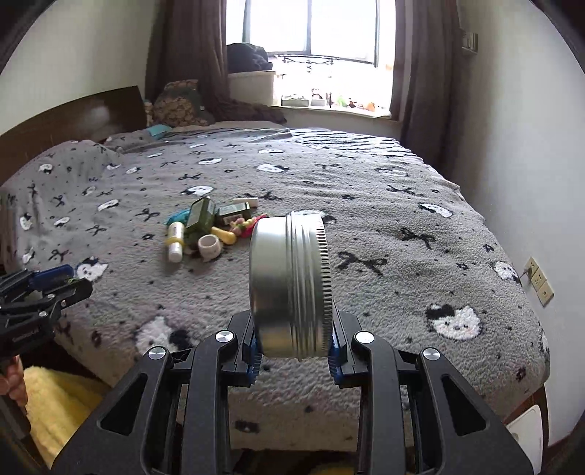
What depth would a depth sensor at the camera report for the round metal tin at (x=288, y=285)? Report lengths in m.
0.078 meters
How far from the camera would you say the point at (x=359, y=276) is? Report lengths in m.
0.315 meters
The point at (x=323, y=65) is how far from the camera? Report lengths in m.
1.709 meters
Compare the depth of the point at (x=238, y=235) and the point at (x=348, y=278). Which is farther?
the point at (x=238, y=235)
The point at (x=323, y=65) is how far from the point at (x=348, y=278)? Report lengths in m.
2.268 meters
